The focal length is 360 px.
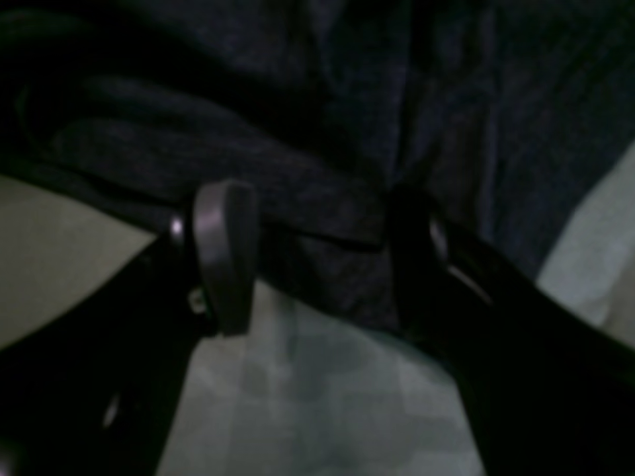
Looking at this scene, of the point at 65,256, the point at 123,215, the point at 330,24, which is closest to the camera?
the point at 330,24

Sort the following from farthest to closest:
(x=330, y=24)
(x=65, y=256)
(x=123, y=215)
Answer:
(x=65, y=256), (x=123, y=215), (x=330, y=24)

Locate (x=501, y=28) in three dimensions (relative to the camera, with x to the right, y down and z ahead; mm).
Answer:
(57, -65, 111)

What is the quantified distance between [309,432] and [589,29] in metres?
0.17

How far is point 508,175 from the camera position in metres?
0.11

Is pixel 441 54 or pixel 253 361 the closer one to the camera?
pixel 441 54

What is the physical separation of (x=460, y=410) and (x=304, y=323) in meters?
0.06

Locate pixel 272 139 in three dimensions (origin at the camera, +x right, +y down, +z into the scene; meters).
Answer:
(-0.015, -0.032, 0.120)

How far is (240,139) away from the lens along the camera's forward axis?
0.12 m

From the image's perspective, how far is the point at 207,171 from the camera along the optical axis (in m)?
0.12

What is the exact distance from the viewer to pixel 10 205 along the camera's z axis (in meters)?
0.16

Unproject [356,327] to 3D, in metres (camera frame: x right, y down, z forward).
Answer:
(0.014, 0.033, 0.133)

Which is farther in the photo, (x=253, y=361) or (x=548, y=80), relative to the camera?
(x=253, y=361)

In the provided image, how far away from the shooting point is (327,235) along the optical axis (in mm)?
115

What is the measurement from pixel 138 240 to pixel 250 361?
0.06m

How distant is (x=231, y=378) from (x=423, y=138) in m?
0.12

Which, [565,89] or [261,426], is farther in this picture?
[261,426]

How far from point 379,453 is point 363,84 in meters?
0.13

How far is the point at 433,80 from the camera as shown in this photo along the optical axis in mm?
110

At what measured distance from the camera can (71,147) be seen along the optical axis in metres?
0.13

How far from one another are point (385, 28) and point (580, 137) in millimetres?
69

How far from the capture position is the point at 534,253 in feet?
0.38

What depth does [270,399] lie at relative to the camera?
0.14 m
